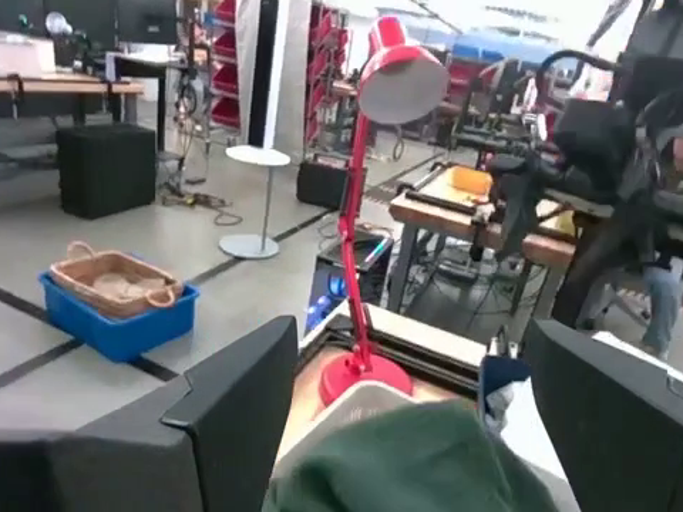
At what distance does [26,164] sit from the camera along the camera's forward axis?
3367 millimetres

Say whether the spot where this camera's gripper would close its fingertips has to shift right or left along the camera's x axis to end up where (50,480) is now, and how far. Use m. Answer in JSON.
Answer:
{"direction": "left", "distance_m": 0.041}

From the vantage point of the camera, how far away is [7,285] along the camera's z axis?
2503mm

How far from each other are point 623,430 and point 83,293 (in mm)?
2385

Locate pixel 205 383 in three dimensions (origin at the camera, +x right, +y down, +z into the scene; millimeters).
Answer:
(-21, 19, 72)

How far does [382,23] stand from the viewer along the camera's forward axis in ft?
2.159

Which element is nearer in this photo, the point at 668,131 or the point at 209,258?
the point at 668,131

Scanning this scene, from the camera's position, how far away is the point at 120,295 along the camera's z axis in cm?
218.0

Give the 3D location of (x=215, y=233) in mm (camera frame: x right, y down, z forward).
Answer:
(-929, -163, 3508)

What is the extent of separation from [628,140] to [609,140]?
0.015 m

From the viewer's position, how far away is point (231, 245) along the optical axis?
3.306m

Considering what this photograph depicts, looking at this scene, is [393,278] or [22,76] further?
[22,76]

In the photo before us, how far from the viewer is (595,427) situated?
0.074 metres

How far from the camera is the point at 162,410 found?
64mm

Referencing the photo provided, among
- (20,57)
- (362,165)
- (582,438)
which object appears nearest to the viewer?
(582,438)

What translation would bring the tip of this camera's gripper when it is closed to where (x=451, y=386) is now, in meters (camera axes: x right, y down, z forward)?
(0.178, 0.211, 0.695)

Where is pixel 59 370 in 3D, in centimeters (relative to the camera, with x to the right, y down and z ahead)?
(-117.4, 47.9, 199.1)

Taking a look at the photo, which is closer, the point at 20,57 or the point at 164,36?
the point at 20,57

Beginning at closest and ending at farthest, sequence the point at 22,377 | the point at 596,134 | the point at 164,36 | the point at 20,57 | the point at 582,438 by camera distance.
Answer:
1. the point at 582,438
2. the point at 596,134
3. the point at 22,377
4. the point at 20,57
5. the point at 164,36

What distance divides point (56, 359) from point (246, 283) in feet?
3.616

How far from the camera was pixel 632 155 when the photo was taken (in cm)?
35.8

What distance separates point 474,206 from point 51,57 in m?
2.973

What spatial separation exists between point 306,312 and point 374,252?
2.531 feet

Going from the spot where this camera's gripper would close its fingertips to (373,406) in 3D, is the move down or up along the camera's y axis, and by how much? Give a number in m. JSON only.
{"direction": "down", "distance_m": 0.115}

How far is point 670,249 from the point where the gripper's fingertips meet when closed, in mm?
372

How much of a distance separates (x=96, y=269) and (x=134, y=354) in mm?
517

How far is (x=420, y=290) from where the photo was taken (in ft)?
7.942
